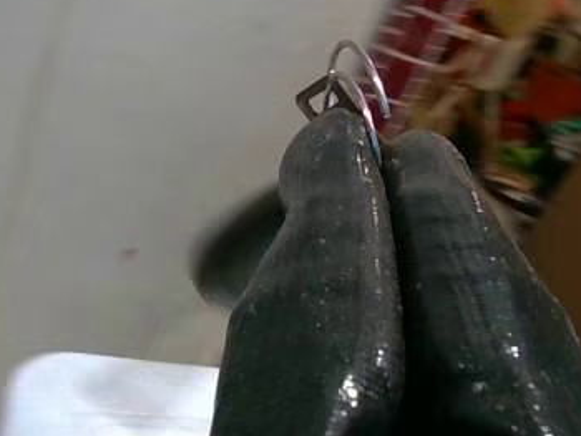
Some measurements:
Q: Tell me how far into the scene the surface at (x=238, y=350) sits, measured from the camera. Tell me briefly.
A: 6.2 cm, roughly.
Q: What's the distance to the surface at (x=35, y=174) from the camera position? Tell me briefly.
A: 70.0 cm, roughly.
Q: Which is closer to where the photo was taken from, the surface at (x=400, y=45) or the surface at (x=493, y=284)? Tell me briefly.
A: The surface at (x=493, y=284) is closest.
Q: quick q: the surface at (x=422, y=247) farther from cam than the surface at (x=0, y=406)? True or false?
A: False
